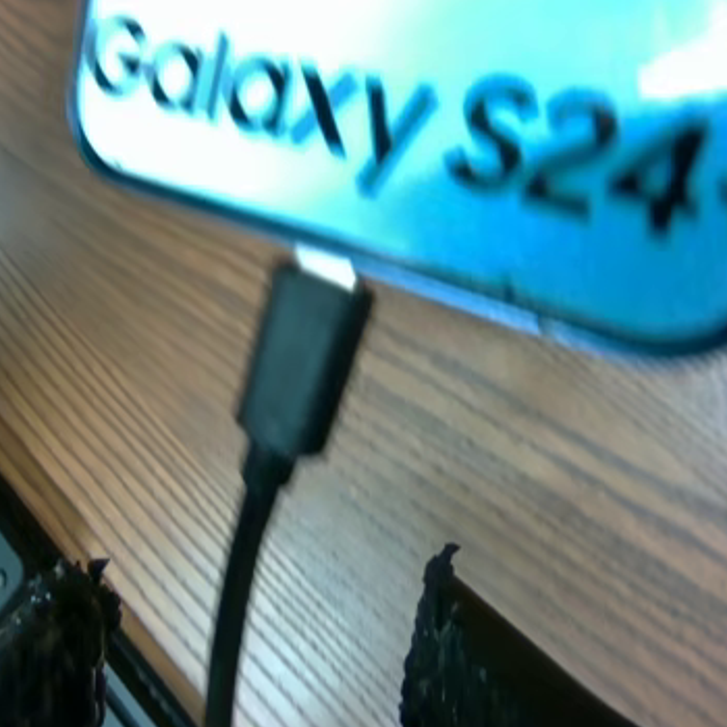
Break down the path from the hand to the phone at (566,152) into its three gripper-frame parts. Measure in centimeters. Number only. Positive means left and up and forward.
(-2.5, 6.3, -1.5)
